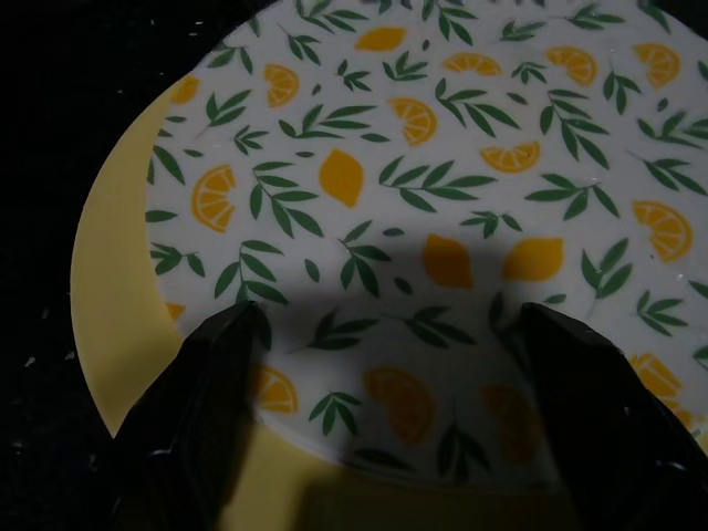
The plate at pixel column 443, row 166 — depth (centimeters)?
The distance from the camera to the plate at pixel column 443, row 166 is 12.1 centimeters.
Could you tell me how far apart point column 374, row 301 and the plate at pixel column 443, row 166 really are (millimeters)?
Measured point to point, point column 374, row 301 and the plate at pixel column 443, row 166 are 45 millimeters apart.
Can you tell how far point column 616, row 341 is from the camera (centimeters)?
Point column 616, row 341 sits 10.2 centimeters from the camera.
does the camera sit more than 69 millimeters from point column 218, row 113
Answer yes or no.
Yes.
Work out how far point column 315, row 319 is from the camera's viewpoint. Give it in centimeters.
Point column 315, row 319 has a depth from the camera of 10.5 centimeters.
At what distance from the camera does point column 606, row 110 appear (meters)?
The camera sees point column 606, row 110 at a depth of 0.129 meters.
